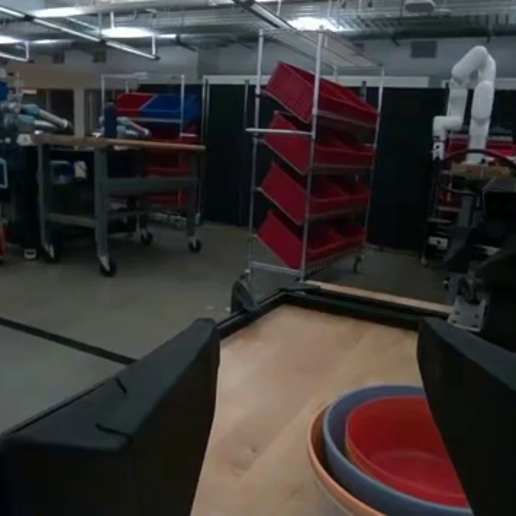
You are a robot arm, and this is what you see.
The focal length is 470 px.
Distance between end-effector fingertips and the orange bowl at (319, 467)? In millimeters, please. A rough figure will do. 217 millimeters
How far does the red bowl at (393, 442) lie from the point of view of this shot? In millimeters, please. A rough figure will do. 370 millimeters
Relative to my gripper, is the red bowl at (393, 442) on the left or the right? Right
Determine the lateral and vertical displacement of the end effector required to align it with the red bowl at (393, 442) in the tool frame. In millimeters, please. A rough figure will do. Right by 76 millimeters, then down by 207 millimeters
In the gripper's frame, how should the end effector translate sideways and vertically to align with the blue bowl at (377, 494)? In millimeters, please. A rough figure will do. Right by 43 millimeters, then down by 162 millimeters
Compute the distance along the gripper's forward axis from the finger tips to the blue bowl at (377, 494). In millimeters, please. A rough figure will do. 108 millimeters
